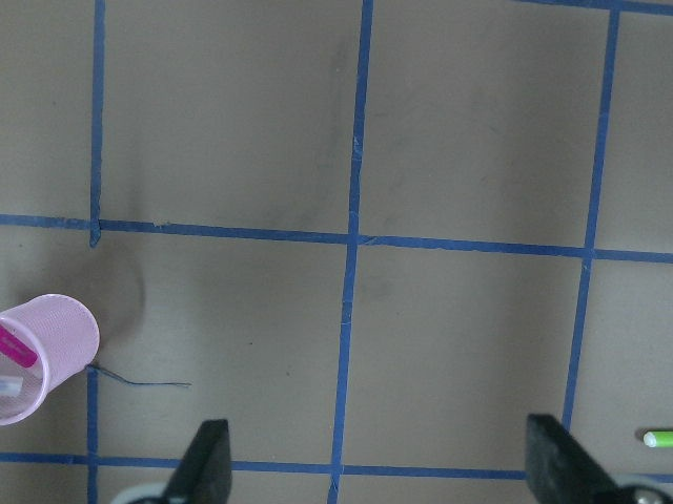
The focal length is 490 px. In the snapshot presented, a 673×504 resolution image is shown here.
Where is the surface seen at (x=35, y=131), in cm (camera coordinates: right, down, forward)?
(-28.2, -11.2, 45.3)

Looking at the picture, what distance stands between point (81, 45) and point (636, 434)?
26.59 inches

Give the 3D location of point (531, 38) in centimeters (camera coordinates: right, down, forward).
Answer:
(18.3, -20.4, 46.4)

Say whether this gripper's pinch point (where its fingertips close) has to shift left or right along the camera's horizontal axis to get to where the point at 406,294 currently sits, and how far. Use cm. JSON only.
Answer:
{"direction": "right", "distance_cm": 5.6}

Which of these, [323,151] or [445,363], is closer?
[323,151]

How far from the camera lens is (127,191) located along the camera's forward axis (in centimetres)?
46.3

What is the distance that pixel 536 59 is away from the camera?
46.7cm

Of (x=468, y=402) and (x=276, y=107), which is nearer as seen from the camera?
(x=276, y=107)

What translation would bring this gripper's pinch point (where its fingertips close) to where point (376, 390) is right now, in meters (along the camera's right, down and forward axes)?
(0.027, 0.083, 0.337)

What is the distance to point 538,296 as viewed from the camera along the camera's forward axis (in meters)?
0.494

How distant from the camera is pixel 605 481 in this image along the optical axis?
0.364ft

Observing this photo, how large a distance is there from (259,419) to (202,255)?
17.5 centimetres

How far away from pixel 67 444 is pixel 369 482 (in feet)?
1.011

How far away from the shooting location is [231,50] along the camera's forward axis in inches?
17.83

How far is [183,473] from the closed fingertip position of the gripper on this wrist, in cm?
6.6

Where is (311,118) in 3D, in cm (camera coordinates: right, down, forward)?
(-2.5, -12.7, 46.3)

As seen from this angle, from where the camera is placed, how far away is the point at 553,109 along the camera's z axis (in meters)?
0.473

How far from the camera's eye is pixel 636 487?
4.11 inches

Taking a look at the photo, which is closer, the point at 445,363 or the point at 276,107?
the point at 276,107

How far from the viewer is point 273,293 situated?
1.578 ft

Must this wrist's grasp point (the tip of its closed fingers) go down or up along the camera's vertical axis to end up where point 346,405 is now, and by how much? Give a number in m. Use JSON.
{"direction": "down", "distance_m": 0.099}

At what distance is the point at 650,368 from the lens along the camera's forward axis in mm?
508

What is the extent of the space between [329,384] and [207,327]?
0.135 meters

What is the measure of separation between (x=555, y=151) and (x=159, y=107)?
382 mm

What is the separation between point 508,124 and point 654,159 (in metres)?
0.153
